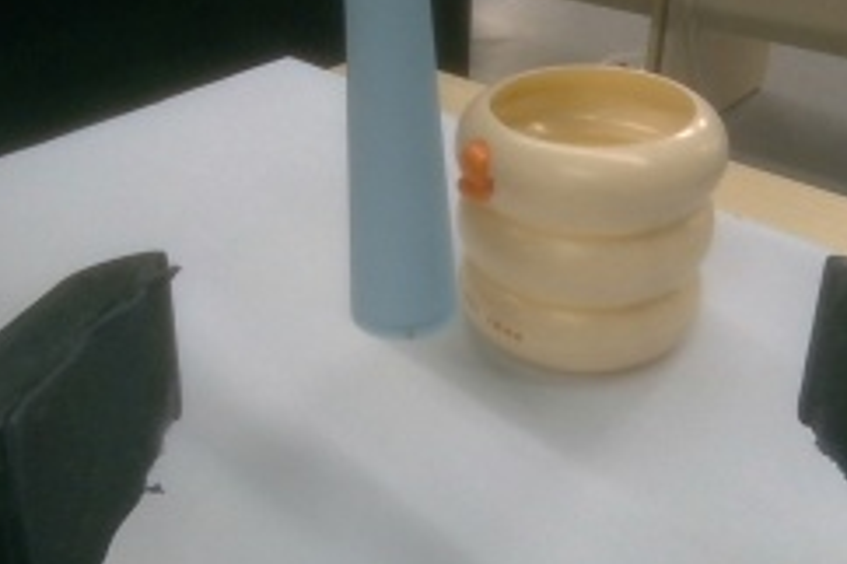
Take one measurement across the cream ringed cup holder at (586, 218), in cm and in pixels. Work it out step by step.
Real size ≈ 12.8 cm
Edge pixels: (591, 64), (591, 373)
Size in pixels = 373 − 64 = 309 px
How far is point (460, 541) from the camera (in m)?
0.25
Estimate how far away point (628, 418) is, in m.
0.29
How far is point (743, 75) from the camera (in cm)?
204.6
